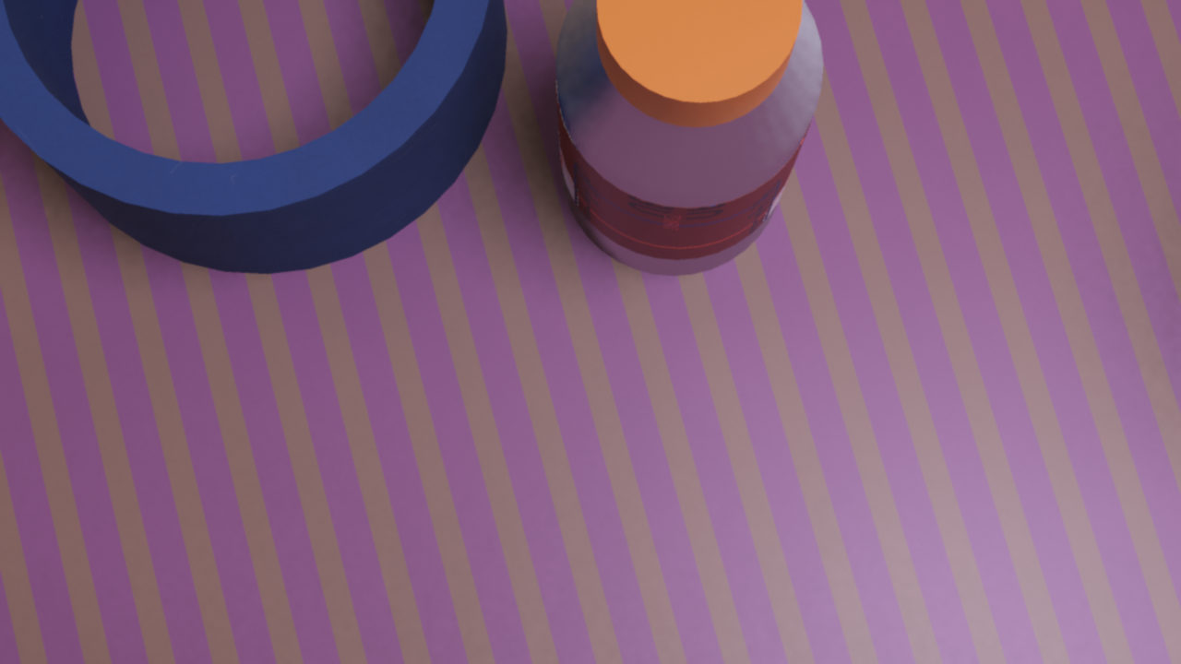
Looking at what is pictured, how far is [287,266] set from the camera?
1.206 feet

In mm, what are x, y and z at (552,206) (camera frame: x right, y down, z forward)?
(-7, -24, 375)

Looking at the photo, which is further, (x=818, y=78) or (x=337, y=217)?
(x=337, y=217)

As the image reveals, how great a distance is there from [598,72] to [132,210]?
0.09 metres

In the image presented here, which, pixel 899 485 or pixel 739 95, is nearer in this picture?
pixel 739 95

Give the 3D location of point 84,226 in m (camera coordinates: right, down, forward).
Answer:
(-0.097, -0.020, 0.374)

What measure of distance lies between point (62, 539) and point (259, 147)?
0.273 ft

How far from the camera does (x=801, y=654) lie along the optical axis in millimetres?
360

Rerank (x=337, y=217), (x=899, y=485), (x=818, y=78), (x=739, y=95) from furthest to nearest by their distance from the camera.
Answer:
1. (x=899, y=485)
2. (x=337, y=217)
3. (x=818, y=78)
4. (x=739, y=95)

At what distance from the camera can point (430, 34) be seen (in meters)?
0.33

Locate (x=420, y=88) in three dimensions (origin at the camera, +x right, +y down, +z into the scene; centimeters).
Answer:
(-2.9, -4.1, 32.9)

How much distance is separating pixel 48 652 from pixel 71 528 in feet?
0.07

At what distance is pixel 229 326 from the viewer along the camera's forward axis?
1.216 feet

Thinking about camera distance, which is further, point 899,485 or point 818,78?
point 899,485

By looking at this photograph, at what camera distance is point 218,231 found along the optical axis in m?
0.34

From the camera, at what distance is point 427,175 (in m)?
0.35

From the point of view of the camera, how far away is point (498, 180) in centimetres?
37.6

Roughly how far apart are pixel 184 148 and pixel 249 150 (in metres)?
0.01

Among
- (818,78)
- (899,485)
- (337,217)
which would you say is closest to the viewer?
(818,78)

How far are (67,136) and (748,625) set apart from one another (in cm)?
15.0

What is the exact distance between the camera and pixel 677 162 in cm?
30.3

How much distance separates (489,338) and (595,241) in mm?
27

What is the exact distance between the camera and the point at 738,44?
28.4 cm
